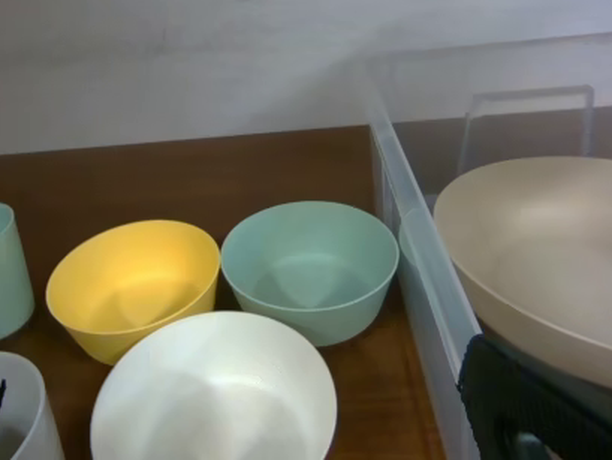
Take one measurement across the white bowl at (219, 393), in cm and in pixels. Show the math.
True size ≈ 11.8 cm
Edges: (103, 385), (332, 385)
Apparent size = 332 - 103 = 229 px
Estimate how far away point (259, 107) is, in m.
0.614
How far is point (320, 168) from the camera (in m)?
0.526
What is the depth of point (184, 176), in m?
0.551
